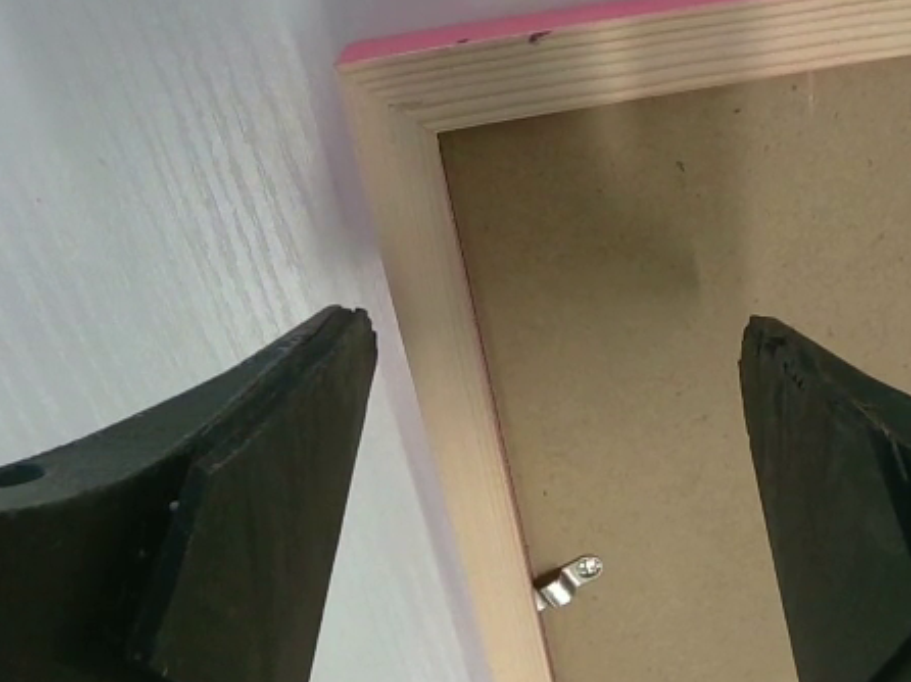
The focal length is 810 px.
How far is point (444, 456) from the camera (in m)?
0.158
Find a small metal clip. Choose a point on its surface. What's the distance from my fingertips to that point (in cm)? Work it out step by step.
Where the fingertips would meet: pixel (553, 329), depth ≈ 14.9 cm
Small metal clip: pixel (554, 593), depth ≈ 18.6 cm
Ahead = object depth - fingertip depth = 18.6 - 14.9 = 3.7 cm
Right of the fingertips ≈ -0.1 cm
Down from the fingertips ≈ 6.6 cm
Total distance = √(ahead² + right² + down²) = √(3.7² + (-0.1)² + 6.6²) = 7.6 cm
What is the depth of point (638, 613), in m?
0.197
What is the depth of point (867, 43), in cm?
13.8
